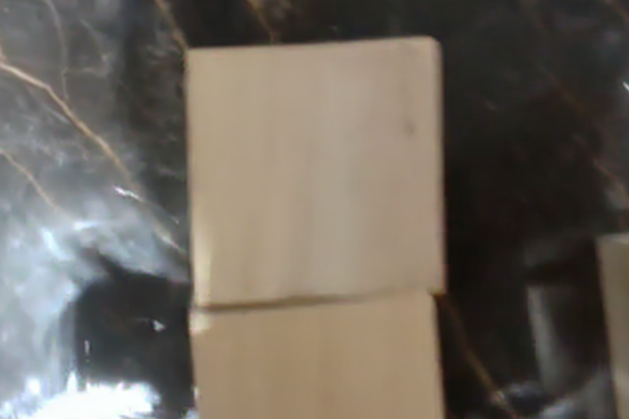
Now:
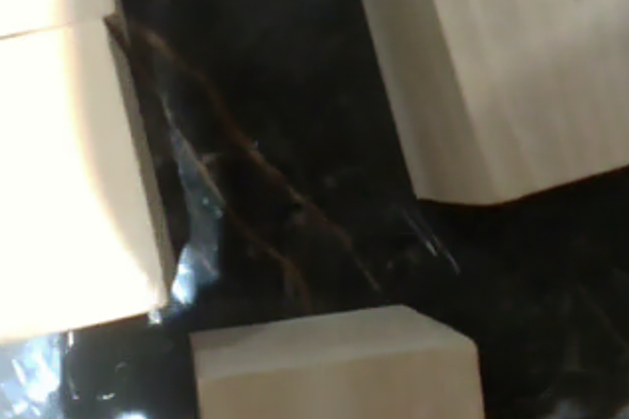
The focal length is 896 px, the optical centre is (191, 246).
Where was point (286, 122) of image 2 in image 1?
[516, 354]
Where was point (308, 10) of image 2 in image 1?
[548, 259]
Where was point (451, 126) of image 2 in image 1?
out of view
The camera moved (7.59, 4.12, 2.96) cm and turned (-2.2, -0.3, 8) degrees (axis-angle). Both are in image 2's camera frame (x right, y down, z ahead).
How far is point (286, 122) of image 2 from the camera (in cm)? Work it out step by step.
In image 1: (516, 354)
Lens distortion: small
Corrected for the turn = (516, 354) rotated by (2.2, 0.3, -8) degrees = (530, 273)
Shift in x = 530 - 286 = 244 px
Pixels from centre = 530 - 191 = 339 px
Depth = (focal length * move right - pixels from centre * move ahead) / shift = (896 * 7.59 - 339 * 2.96) / 244 = (6800.64 - 1003.44) / 244 = 5797.2 / 244 = 23.8 cm
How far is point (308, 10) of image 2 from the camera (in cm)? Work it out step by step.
In image 1: (548, 259)
Lens distortion: small
Corrected for the turn = (548, 259) rotated by (2.2, 0.3, -8) degrees = (550, 174)
Shift in x = 550 - 308 = 242 px
Pixels from centre = 550 - 191 = 359 px
Depth = (focal length * move right - pixels from centre * move ahead) / shift = (896 * 7.59 - 359 * 2.96) / 242 = (6800.64 - 1062.64) / 242 = 5738 / 242 = 23.7 cm
